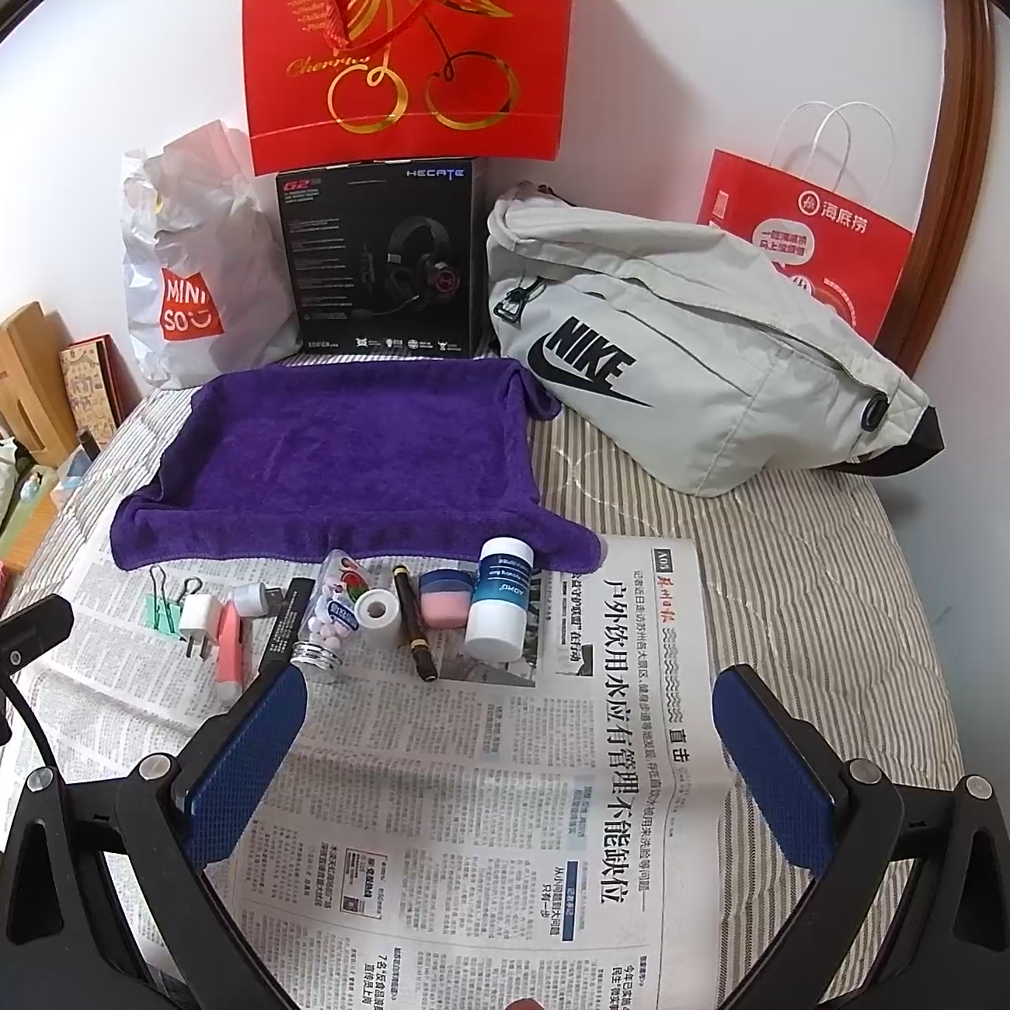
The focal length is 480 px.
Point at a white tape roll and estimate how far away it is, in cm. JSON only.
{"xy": [377, 611], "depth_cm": 29.2}
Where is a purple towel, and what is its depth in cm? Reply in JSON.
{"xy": [364, 457], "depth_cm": 40.5}
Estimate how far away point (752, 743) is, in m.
0.086
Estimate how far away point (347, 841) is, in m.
0.210
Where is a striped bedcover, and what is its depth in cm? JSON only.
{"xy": [813, 601], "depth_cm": 33.3}
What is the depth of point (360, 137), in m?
0.324
